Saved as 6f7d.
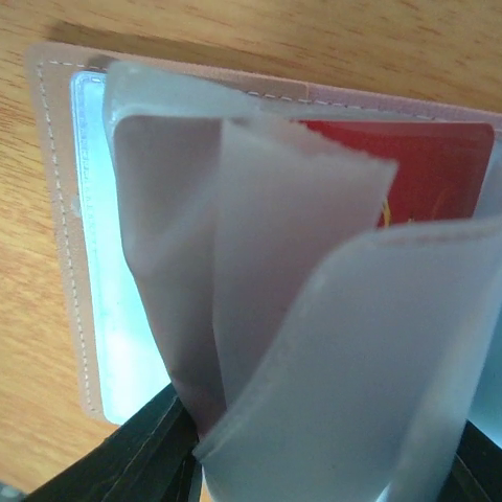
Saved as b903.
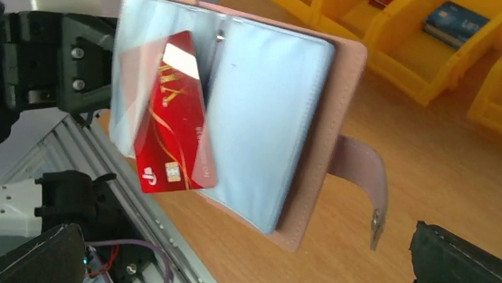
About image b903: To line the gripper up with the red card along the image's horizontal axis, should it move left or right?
left
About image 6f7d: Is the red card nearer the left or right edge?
right
